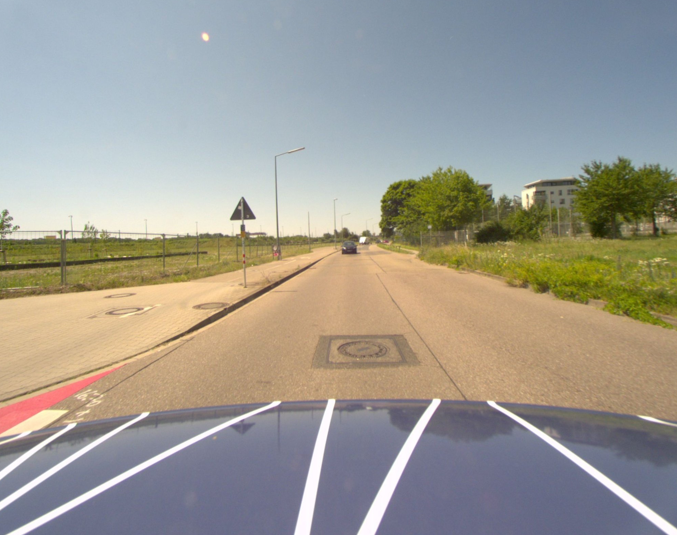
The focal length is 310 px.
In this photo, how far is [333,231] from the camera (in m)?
52.5

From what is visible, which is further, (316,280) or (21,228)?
(21,228)

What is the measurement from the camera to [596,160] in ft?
110

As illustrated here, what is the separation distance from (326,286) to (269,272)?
5.47 meters

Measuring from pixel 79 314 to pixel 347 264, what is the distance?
48.0 ft

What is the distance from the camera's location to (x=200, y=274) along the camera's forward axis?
45.5ft

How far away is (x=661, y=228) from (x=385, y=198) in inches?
1771

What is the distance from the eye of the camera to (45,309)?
7.98m

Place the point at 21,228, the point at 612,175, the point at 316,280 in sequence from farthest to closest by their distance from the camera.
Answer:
the point at 612,175
the point at 21,228
the point at 316,280

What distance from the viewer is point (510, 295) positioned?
889 centimetres

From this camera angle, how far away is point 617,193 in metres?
32.0

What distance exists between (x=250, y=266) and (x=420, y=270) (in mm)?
9801

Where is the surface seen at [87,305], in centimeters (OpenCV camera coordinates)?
(-671, 101, 826)

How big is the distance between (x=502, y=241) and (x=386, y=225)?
4673 centimetres

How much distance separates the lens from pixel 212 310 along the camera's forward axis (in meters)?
7.29

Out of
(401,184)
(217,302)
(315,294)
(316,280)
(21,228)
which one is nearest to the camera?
(217,302)

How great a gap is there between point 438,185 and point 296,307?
3044cm

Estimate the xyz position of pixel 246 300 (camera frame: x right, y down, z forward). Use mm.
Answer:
(-2446, 863, 8229)

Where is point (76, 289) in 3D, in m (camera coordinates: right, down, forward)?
(-8.67, 0.70, 10.13)

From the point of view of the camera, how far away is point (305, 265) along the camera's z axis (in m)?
20.0

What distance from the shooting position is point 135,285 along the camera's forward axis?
11.0 metres

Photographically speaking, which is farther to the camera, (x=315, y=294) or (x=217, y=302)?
(x=315, y=294)

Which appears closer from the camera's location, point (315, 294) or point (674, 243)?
point (315, 294)
